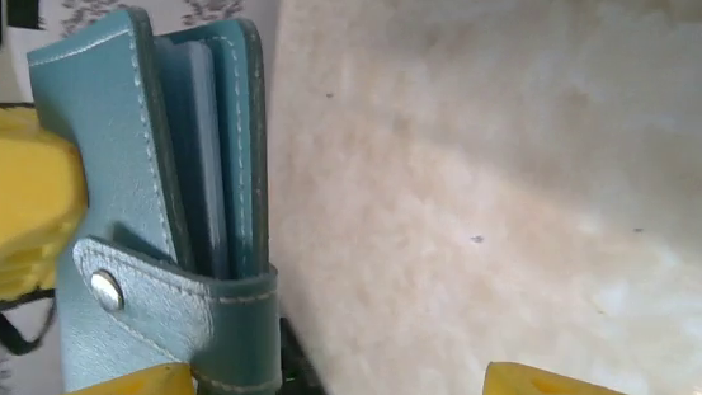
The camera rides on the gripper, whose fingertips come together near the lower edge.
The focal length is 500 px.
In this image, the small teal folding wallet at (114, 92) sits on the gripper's left.
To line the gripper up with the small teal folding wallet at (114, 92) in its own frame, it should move 41 millimetres left and 50 millimetres up.
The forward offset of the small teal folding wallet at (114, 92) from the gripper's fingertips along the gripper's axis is 22 millimetres.
